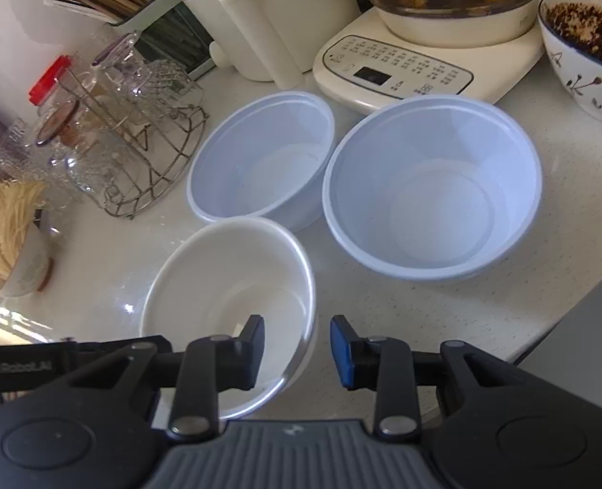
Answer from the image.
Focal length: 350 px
Is the separation between the spot at pixel column 413, row 33 and the camera under 0.1 m?
No

Depth estimate for the spot at pixel column 345, row 429, please. Measure in m. Just the number.
0.056

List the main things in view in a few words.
bowls, glasses on wire rack, appliance with control panel, pitcher, gripper

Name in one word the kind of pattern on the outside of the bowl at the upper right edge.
floral

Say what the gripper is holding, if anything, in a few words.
nothing; jaws open around a bowl's rim

Is the spot at pixel column 377, row 145 more remote from the camera than the spot at pixel column 120, row 88?
No

What's the depth of the white ceramic bowl near column 233, row 288 in this frame? Measure in m. Just the number.
0.205

